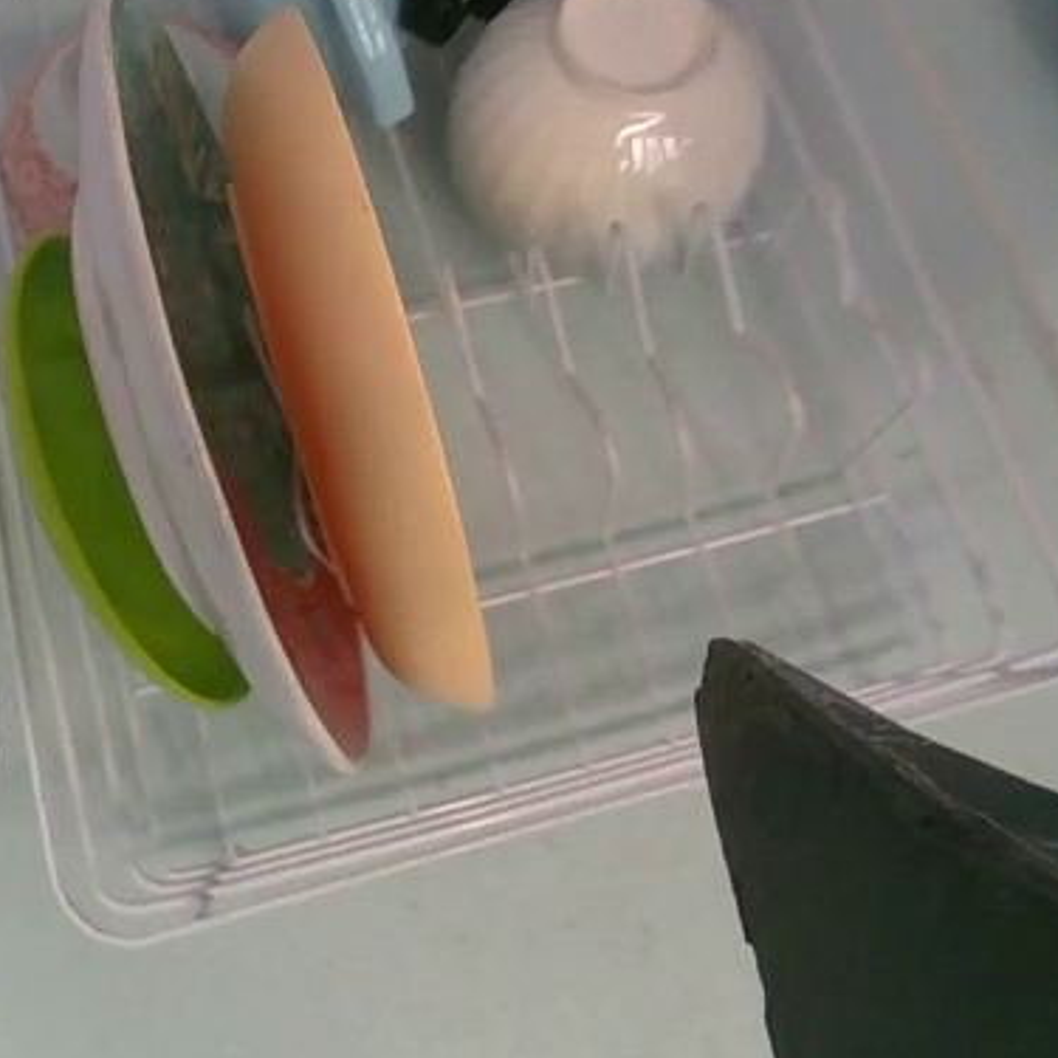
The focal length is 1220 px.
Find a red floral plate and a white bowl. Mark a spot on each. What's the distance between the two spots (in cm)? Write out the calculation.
Red floral plate: pixel (213, 368), depth ~ 24.6 cm
White bowl: pixel (607, 114), depth ~ 39.6 cm
Gap in the image plane ~ 15.2 cm
Depth gap = 39.6 - 24.6 = 15.0 cm
Total distance = sqrt(gap in the image plane**2 + depth gap**2) = sqrt(15.2**2 + 15.0**2) = 21.4 cm
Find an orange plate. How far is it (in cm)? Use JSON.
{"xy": [354, 354], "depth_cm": 25.3}
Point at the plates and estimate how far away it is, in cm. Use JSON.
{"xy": [306, 630], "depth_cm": 26.9}
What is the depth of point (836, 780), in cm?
10.7
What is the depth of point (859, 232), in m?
0.487
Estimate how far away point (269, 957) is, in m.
0.398
